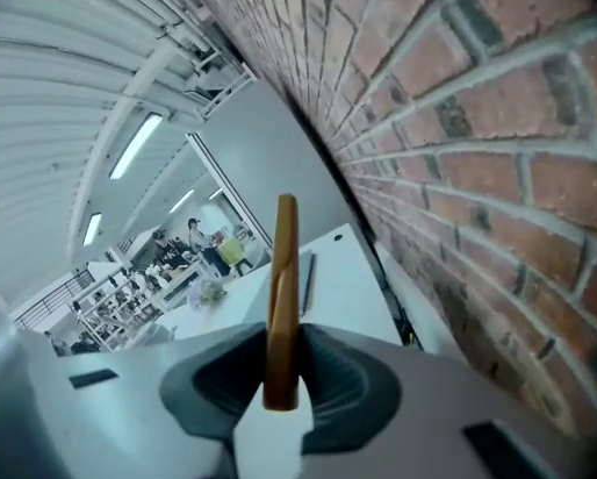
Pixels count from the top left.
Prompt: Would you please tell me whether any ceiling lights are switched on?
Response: Yes, several are lit.

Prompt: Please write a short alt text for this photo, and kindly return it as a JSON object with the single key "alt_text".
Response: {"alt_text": "Tilted wide-angle view of a gripper holding a wooden-looking piece above a white desk, with a brick wall on one side and a busy room behind."}

Prompt: From the camera's point of view, which is nearer: the spot at 141,302 or the point seen at 307,283?
Response: the point seen at 307,283

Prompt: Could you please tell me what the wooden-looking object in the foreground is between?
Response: The dark gripper fingers

